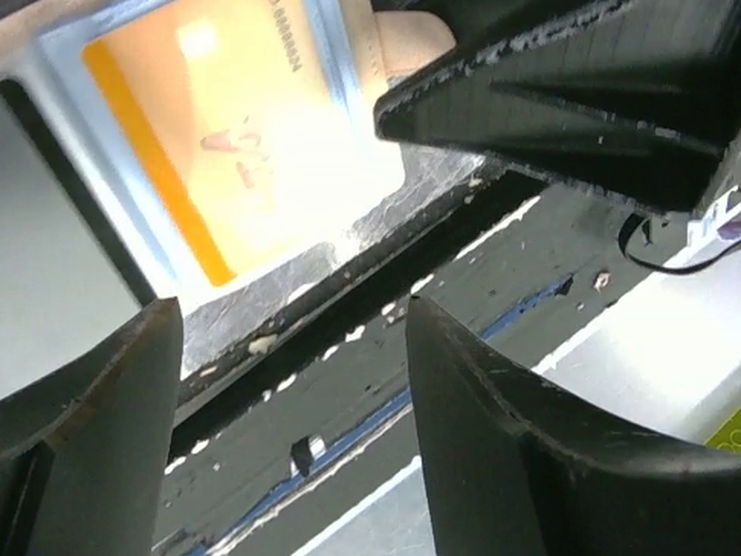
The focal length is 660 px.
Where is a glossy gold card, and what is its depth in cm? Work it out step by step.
Location: (208, 72)
Edges: (145, 169), (324, 79)
Apparent size = √((324 − 145)² + (169 − 79)²) = 200 px
True size ≈ 5.3 cm
Distance = focal length × true size / apparent size = 660 × 5.3 / 200 = 17.5 cm
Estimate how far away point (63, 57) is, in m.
0.15
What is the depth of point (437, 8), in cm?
18.1
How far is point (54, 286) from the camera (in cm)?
18.7
